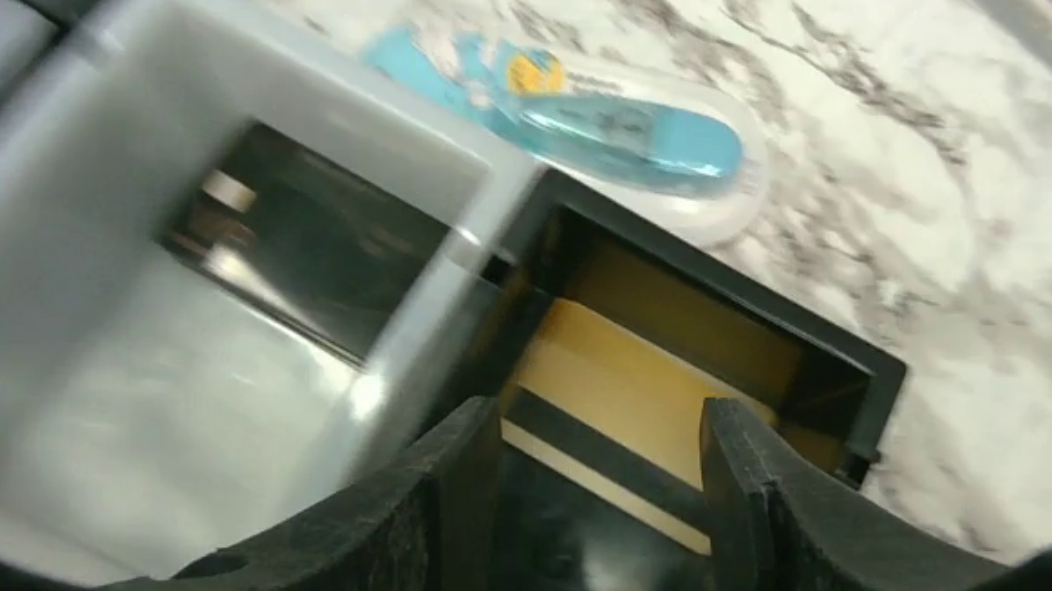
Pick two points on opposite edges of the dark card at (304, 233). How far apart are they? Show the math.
Actual span ~ 5.3 cm
Edge pixels: (261, 307), (343, 169)
Span in the image = sqrt((343 - 261)**2 + (307 - 169)**2) = 161 px
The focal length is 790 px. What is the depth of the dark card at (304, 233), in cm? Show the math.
Distance from the camera = focal length * actual span / span in the image = 790 * 5.3 / 161 = 26.0 cm
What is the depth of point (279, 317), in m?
0.258
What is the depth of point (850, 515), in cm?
8.9
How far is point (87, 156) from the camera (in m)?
0.211
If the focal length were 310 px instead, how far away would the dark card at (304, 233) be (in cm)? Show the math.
Distance from the camera = focal length * actual span / span in the image = 310 * 5.3 / 161 = 10.2 cm
